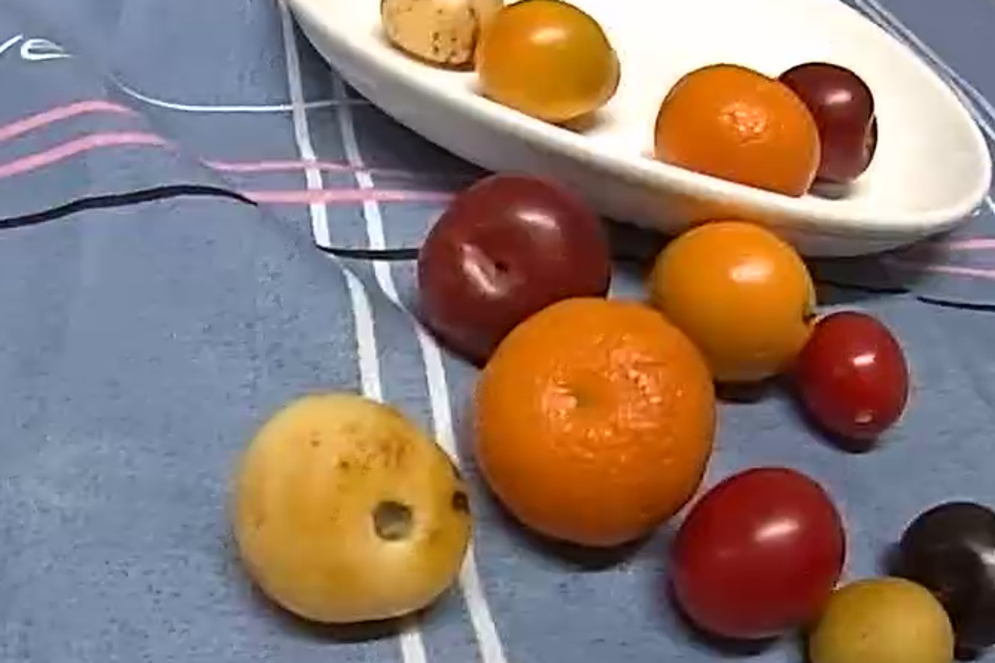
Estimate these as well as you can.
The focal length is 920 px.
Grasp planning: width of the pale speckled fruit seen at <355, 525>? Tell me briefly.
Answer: Just about 3.6 cm.
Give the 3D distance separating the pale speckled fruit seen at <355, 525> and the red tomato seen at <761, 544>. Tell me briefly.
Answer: Just about 6.9 cm.
